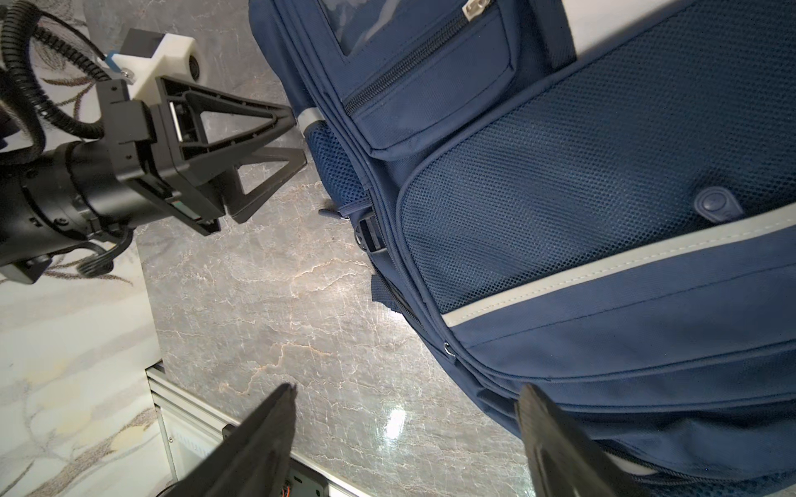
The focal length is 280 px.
[request] How far apart are the fingertips and the gaping zipper at (x=382, y=80) (m)?
[reply] 0.163
[request] Find: distance between gripper tips and the backpack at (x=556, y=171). Measure in m.
[reply] 0.129
